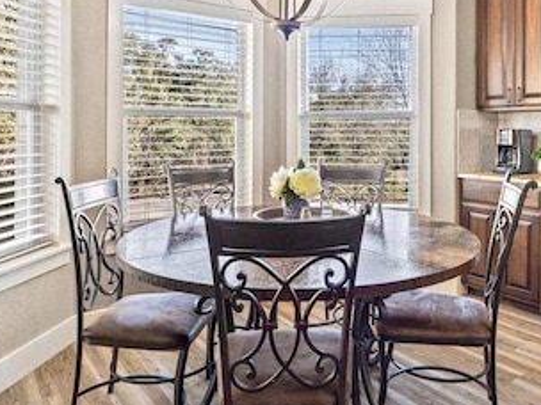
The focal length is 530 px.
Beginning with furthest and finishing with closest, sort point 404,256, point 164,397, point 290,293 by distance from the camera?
point 164,397 → point 404,256 → point 290,293

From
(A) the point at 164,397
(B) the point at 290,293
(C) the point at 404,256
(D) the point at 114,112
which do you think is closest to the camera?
(B) the point at 290,293

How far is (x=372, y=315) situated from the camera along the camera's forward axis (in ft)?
7.80

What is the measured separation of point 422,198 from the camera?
4034 millimetres

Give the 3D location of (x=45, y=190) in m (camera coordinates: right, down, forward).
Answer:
(-1.26, -0.08, 3.26)

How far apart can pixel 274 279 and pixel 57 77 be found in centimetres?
215

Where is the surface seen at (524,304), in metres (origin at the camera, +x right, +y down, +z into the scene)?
(1.77, 0.71, 3.59)

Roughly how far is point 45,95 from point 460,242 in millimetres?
2418

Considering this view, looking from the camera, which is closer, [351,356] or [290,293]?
[290,293]

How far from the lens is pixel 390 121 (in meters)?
4.07

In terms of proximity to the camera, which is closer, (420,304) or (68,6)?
(420,304)

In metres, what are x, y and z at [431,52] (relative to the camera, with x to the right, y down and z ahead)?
(1.25, -1.16, 3.88)

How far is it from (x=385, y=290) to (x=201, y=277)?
60 centimetres

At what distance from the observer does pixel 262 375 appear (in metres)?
1.81

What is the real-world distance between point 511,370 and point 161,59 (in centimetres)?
292

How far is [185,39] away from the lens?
12.5ft

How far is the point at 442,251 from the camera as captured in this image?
82.1 inches

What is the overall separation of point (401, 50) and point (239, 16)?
127 cm

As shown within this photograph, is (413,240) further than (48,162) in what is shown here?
No

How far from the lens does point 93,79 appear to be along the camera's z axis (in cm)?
342

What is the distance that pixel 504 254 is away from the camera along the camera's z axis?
2.10m

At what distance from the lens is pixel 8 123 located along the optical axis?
9.79ft

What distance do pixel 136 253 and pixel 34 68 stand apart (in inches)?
60.8
